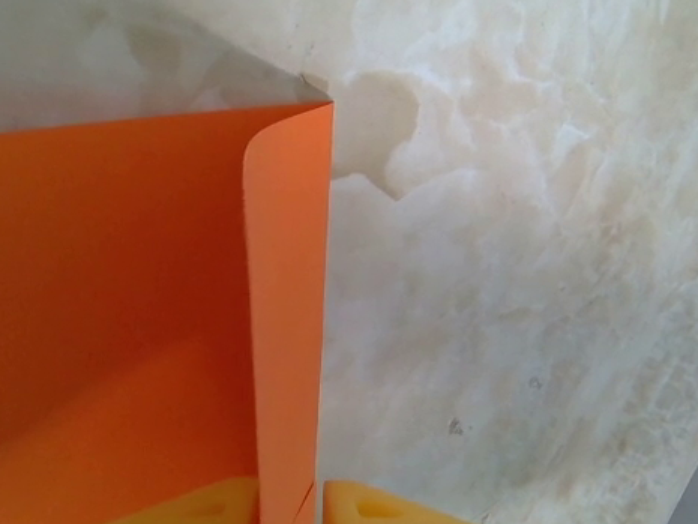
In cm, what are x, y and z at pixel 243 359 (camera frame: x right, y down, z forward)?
(-2.5, 2.3, 13.6)

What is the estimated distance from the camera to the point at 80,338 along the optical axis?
0.11m

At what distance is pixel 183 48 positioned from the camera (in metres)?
0.10

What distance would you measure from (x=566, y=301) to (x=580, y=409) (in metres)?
0.09

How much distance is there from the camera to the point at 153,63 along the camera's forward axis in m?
0.10

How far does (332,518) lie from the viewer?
7.7 centimetres

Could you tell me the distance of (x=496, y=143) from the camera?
177 mm

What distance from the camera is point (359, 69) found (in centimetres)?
13.2

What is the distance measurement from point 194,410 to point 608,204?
0.18 m

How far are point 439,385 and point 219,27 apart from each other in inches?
5.44

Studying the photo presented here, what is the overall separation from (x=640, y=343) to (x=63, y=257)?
1.040ft

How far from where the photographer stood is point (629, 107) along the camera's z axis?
0.745 ft

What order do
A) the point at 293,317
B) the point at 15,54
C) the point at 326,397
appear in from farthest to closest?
the point at 326,397 → the point at 293,317 → the point at 15,54

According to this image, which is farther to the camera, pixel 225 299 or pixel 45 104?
pixel 225 299

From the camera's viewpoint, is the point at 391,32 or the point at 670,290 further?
the point at 670,290

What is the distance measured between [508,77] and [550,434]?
0.19 m

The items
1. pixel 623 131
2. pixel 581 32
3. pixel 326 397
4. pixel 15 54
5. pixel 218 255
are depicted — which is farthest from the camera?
pixel 623 131

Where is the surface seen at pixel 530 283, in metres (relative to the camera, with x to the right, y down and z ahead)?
(0.065, 0.008, 0.221)

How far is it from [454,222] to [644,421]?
29.7 cm

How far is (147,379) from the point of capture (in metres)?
0.12

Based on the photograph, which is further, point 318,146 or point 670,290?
point 670,290

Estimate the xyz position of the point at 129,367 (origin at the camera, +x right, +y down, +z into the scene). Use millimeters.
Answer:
(-45, 22, 117)

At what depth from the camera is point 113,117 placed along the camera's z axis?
0.10m
